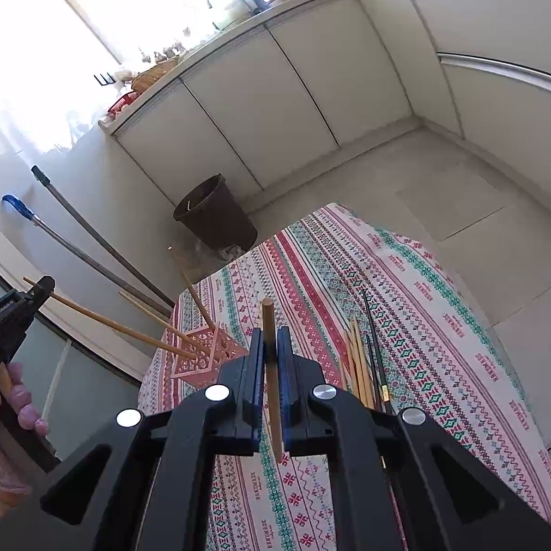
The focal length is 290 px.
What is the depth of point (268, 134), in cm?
112.1
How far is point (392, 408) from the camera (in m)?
0.274
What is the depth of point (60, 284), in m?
0.598
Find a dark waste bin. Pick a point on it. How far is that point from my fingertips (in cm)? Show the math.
Where the fingertips would meet: pixel (273, 346), depth ≈ 12.9 cm
Dark waste bin: pixel (210, 211), depth ≈ 103.8 cm
Ahead = object depth − fingertip depth = 103.8 − 12.9 = 90.9 cm
Right of the fingertips ≈ -22.8 cm
Down from the fingertips ≈ -24.7 cm
Distance = √(ahead² + right² + down²) = √(90.9² + (-22.8)² + (-24.7)²) = 96.9 cm
